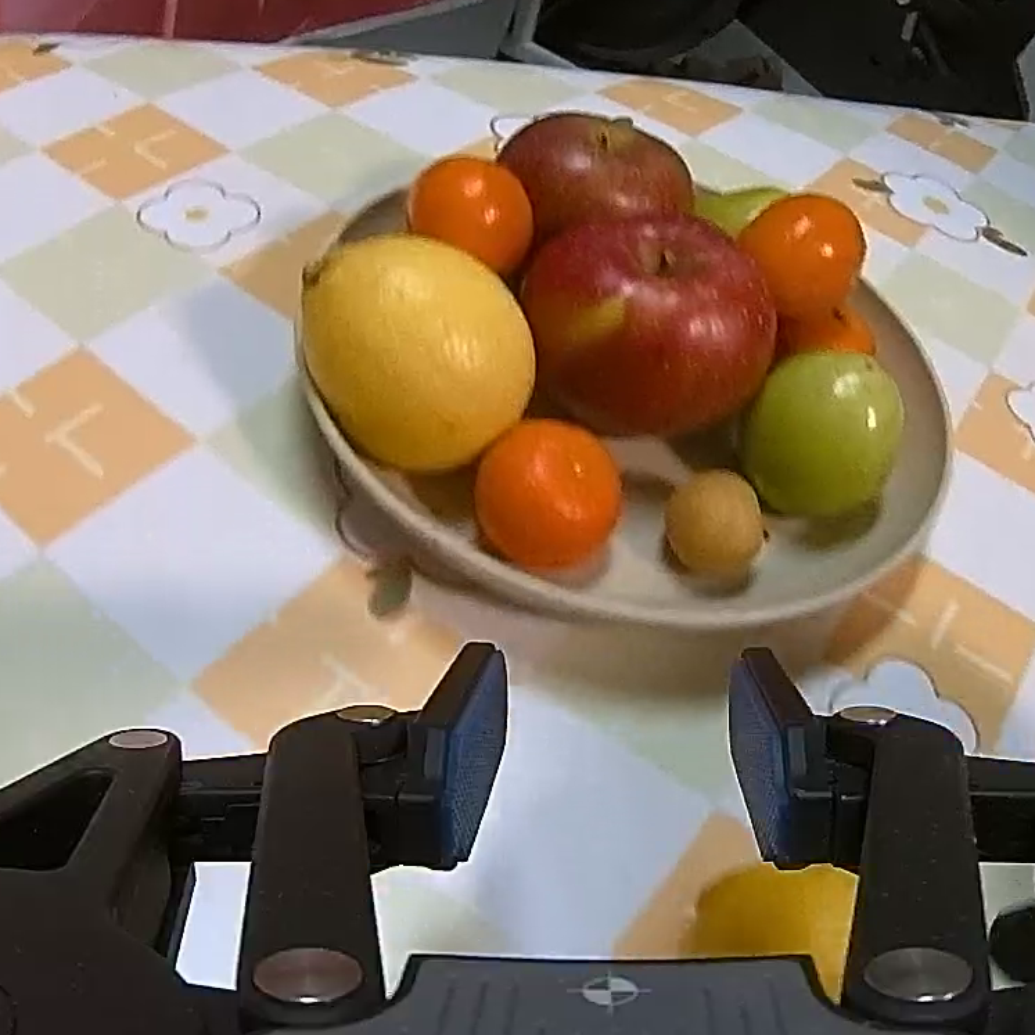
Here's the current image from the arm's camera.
Suppose the lemon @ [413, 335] gets packed so it sits right over the green apple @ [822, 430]. In the photo, does the lemon move left or right?
a. left
b. right
Answer: b.
If the arm slides the lemon to the left in the image, does that move it toward or away from the green apple?
a. away from
b. toward
Answer: a.
With y growing downward, would a filter keeping objects whose y is smaller than the y of the lemon keep the small orange @ [545, 492]?
a. yes
b. no
Answer: b.
